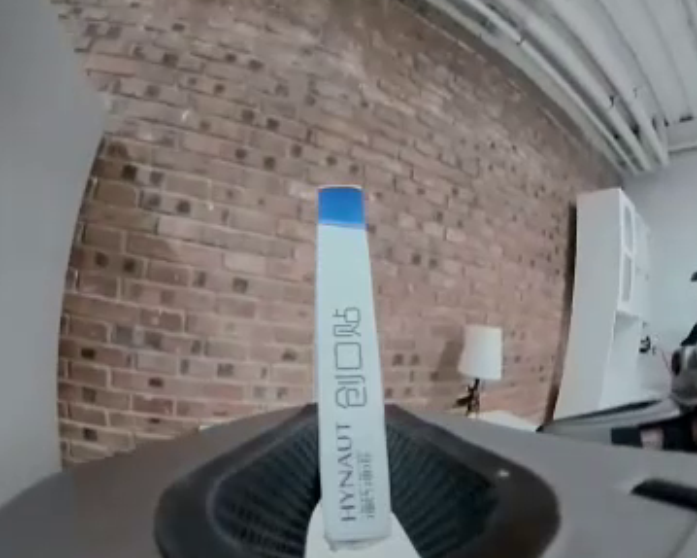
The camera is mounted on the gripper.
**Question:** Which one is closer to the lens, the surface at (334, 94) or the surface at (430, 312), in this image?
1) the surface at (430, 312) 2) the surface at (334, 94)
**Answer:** 2

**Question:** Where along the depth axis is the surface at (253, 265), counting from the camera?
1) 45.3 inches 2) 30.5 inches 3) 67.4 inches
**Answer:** 2

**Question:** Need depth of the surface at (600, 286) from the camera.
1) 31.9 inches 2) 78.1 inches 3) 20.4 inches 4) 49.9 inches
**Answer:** 4

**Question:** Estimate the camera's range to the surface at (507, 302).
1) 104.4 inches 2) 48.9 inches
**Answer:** 2

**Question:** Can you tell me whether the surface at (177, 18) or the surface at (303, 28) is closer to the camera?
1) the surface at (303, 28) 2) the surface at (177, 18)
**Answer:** 2

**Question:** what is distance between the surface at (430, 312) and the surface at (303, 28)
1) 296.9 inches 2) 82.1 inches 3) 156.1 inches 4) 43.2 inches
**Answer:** 4

